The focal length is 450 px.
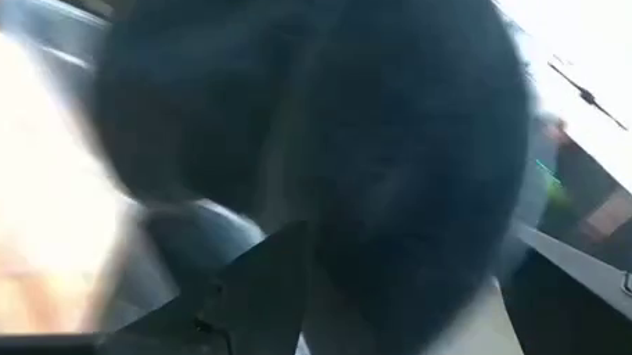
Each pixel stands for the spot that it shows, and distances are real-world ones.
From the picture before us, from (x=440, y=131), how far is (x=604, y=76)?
10.179ft

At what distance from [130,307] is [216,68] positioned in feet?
0.82

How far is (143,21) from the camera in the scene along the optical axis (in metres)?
0.14

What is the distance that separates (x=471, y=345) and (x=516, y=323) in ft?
11.45

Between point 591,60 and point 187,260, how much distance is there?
9.911ft

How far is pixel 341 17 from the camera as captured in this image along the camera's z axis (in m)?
0.11

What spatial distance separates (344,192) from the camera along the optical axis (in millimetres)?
116

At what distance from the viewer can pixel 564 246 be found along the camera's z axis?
3.30 inches

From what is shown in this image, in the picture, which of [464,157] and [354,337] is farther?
[354,337]

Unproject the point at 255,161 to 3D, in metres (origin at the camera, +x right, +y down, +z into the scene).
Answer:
(-0.018, -0.005, 0.141)

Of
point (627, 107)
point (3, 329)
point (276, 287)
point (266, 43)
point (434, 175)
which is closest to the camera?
point (276, 287)

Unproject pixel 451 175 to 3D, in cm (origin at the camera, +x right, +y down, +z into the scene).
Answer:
(3.1, 0.0, 10.0)

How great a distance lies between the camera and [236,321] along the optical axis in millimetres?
67

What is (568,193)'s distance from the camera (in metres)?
2.86

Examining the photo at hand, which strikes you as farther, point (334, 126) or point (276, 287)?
point (334, 126)

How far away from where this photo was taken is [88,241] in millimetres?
494

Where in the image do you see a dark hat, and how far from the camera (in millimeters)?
(347, 147), 114 millimeters

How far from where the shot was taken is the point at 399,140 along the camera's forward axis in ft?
0.35
